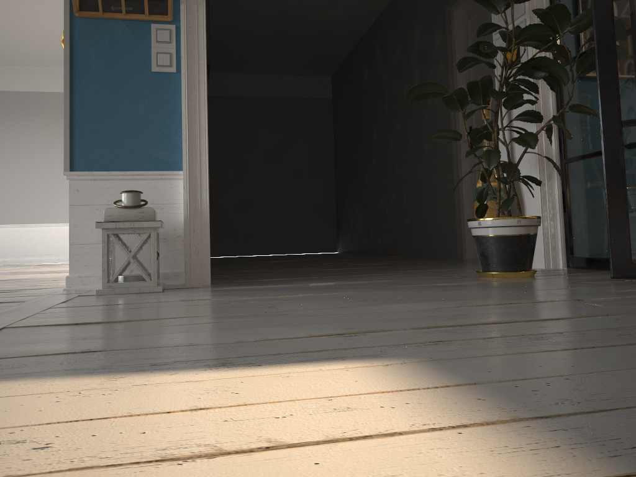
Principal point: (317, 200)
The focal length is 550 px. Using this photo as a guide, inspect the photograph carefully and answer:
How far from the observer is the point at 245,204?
8.94 meters

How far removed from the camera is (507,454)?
1.74ft

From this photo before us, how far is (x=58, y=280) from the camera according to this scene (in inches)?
146

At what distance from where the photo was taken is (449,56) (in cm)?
501

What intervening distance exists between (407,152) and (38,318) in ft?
15.7

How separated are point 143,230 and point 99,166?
1.74ft

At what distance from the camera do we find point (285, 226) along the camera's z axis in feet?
29.7

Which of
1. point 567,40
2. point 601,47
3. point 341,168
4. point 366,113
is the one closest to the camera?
point 601,47

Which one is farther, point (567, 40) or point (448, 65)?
point (448, 65)

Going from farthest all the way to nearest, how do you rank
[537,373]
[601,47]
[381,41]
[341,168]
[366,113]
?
1. [341,168]
2. [366,113]
3. [381,41]
4. [601,47]
5. [537,373]

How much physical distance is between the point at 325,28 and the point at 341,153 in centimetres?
221

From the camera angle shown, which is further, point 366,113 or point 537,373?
point 366,113

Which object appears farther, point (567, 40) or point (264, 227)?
point (264, 227)

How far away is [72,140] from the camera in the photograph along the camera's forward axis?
9.15 feet

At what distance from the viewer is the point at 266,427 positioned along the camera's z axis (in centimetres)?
63

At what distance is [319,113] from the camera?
932 centimetres

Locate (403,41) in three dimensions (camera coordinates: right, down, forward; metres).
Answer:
(0.95, -1.77, 6.09)

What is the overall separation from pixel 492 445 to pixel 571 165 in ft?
9.92

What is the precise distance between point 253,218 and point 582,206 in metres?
6.34

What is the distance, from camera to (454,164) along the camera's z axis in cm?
494

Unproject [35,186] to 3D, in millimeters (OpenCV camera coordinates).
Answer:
(-4269, -216, 8291)

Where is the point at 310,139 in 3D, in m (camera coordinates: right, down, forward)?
(-0.13, -1.04, 9.25)

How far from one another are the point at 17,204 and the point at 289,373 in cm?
860
